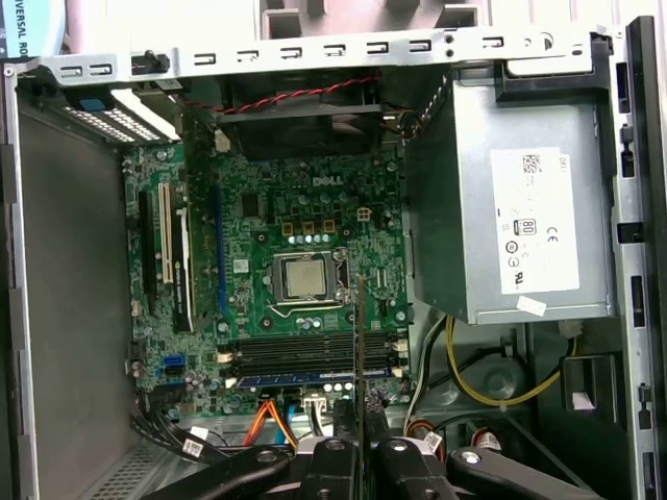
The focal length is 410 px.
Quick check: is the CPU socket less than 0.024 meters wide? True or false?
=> false
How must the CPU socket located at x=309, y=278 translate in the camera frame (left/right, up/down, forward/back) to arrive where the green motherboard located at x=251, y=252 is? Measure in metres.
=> 0.051 meters left, 0.023 meters up, 0.006 meters forward
